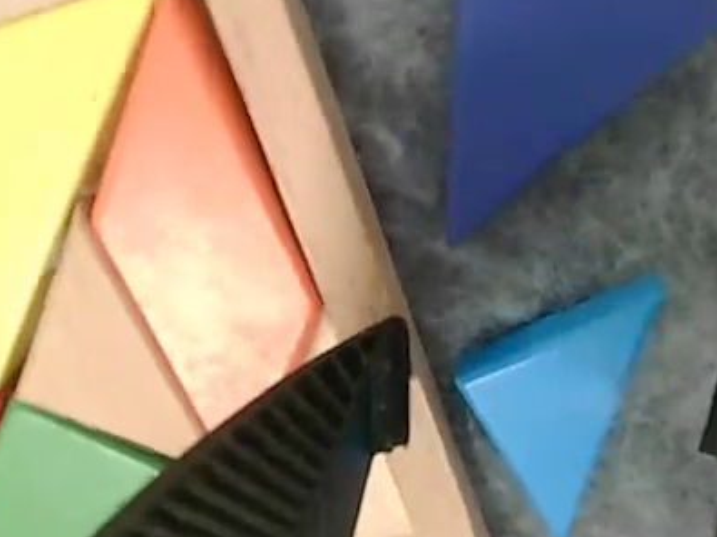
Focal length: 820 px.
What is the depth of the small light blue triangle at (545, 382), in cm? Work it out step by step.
True span ~ 2.4 cm
Opposite edges: (471, 352), (618, 412)
Apparent span = sqrt((618 - 471)**2 + (412 - 352)**2) = 159 px
Depth = focal length * true span / apparent span = 820 * 2.4 / 159 = 12.4 cm
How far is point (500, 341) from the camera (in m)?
0.130
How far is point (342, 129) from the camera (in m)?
0.118
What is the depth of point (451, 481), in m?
0.132
